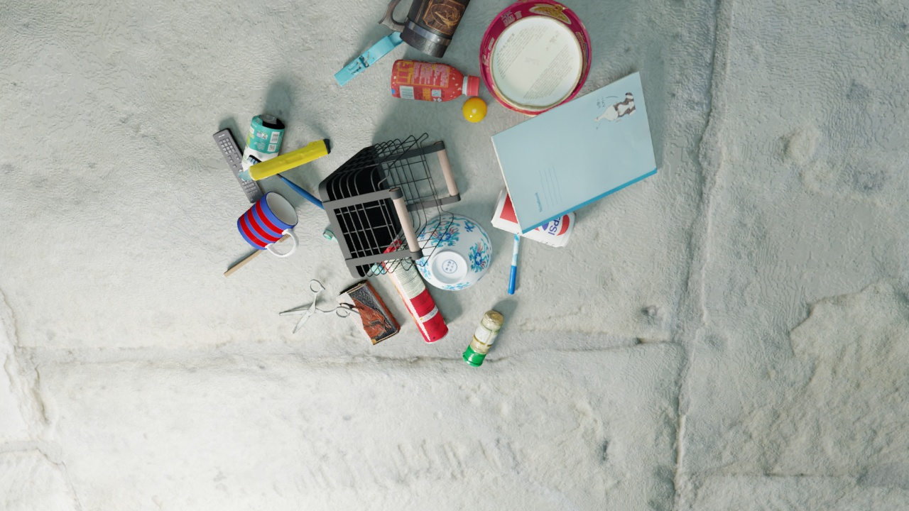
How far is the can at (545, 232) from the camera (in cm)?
110.7
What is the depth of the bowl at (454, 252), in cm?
115.1
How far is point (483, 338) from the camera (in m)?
1.210
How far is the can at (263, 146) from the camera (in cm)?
110.8
